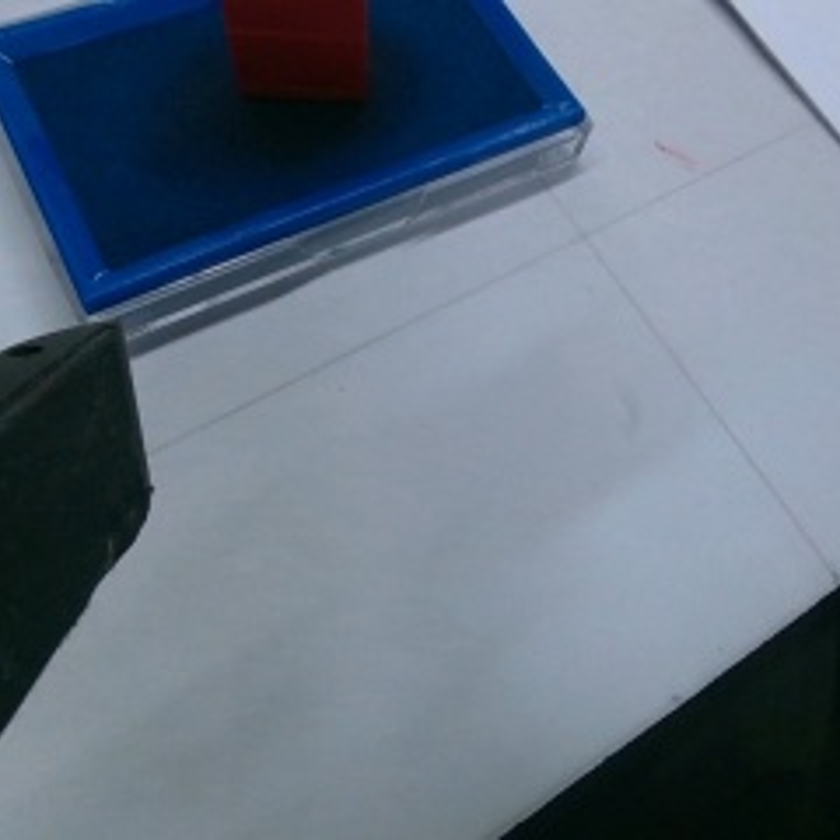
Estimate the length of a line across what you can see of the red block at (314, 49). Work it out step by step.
Real span ~ 3.2 cm
Opposite edges: (232, 49), (369, 49)
Span in the image = 369 - 232 = 137 px
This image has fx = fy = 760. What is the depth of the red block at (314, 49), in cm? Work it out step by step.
Distance = focal length * real span / span in the image = 760 * 3.2 / 137 = 17.8 cm
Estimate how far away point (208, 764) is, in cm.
14.9
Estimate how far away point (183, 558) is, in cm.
16.2
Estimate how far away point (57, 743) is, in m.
0.15
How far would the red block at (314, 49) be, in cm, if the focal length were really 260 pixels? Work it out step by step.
Distance = focal length * real span / span in the image = 260 * 3.2 / 137 = 6.1 cm
